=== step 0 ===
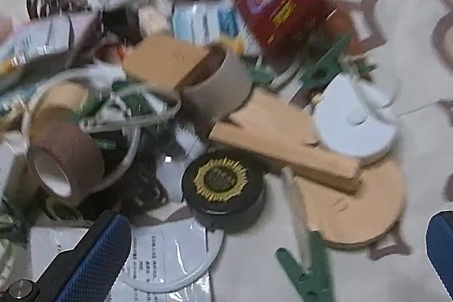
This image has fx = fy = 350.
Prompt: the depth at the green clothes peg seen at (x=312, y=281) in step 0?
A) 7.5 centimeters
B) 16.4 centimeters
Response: B

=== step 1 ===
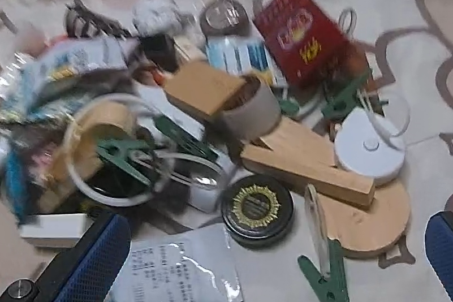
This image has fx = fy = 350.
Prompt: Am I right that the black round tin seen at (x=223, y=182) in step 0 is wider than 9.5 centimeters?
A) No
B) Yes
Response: A

